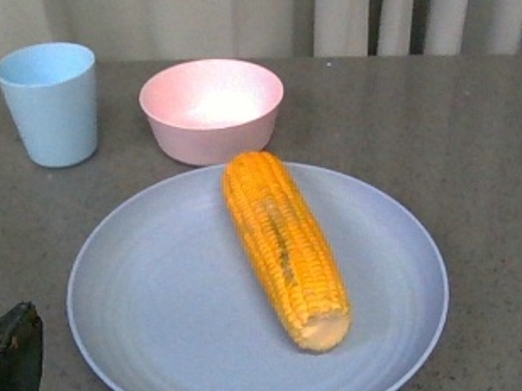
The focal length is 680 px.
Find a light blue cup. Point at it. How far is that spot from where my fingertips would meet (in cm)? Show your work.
Where the fingertips would meet: pixel (316, 318), depth ≈ 10.0 cm
Light blue cup: pixel (49, 126), depth ≈ 51.7 cm
Forward = object depth − fingertip depth = 51.7 − 10.0 = 41.7 cm
Right of the fingertips ≈ -17.1 cm
Down from the fingertips ≈ -5.4 cm
Total distance = √(forward² + right² + down²) = √(41.7² + (-17.1)² + (-5.4)²) = 45.4 cm
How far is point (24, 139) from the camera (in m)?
0.54
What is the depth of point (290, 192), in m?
0.42
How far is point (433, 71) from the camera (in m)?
0.68
